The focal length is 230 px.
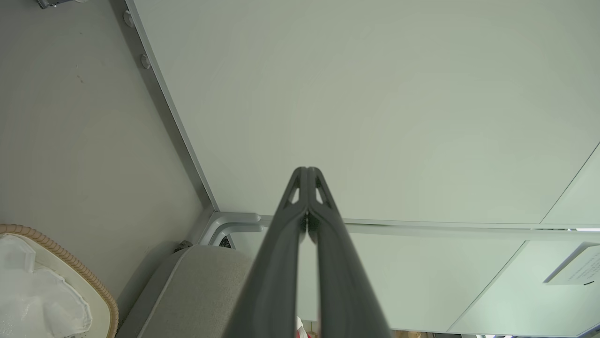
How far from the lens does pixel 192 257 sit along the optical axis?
0.592 m

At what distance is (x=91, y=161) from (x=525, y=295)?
1585 millimetres

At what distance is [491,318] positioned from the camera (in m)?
1.096

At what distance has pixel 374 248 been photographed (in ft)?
2.860

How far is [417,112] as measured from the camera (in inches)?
21.30

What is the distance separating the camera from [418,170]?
0.643m

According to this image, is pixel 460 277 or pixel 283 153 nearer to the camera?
pixel 283 153

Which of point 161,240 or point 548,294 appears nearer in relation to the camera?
point 161,240

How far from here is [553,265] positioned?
78.6 centimetres

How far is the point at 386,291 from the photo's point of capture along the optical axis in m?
1.049

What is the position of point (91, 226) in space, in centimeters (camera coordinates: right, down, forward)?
(-42.9, 13.2, 45.6)

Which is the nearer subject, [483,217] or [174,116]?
[174,116]

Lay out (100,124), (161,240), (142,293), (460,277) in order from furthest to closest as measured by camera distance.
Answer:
1. (460,277)
2. (161,240)
3. (142,293)
4. (100,124)

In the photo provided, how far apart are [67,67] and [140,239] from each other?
415mm

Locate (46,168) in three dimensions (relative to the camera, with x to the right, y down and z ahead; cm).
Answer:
(-44.0, 1.0, 37.6)

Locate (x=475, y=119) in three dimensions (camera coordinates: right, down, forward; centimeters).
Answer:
(41.1, -10.2, 52.8)

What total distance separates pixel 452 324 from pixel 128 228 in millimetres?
1544

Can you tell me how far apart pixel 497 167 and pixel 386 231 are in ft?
1.258

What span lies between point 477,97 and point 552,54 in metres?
0.144

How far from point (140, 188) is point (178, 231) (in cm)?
21.1

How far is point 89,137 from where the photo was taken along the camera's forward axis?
45.2 centimetres

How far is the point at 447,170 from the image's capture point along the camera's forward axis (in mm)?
628

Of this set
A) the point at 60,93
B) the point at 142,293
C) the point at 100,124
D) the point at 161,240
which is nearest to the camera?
the point at 60,93
